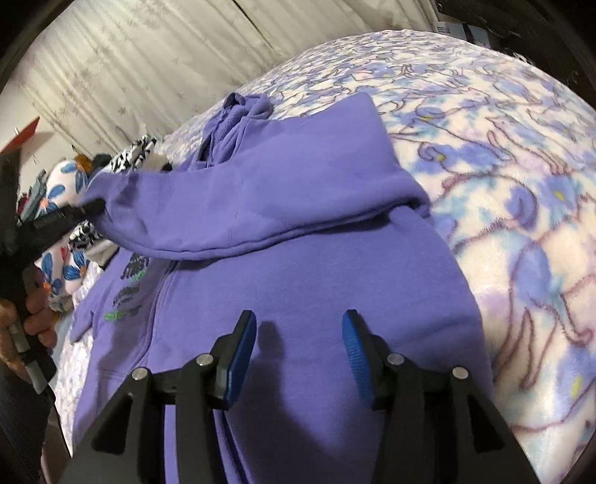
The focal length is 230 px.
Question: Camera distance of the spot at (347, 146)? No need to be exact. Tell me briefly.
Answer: Looking through the camera, the spot at (347, 146) is about 7in away.

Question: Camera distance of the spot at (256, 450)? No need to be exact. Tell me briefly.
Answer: Looking through the camera, the spot at (256, 450) is about 3in away.

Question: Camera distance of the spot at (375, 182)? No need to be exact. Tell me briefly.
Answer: Looking through the camera, the spot at (375, 182) is about 5in away.

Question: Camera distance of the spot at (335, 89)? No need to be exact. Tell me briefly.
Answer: Looking through the camera, the spot at (335, 89) is about 12in away.

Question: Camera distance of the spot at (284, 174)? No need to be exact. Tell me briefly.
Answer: Looking through the camera, the spot at (284, 174) is about 7in away.

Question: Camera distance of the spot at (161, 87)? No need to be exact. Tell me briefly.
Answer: Looking through the camera, the spot at (161, 87) is about 35in away.

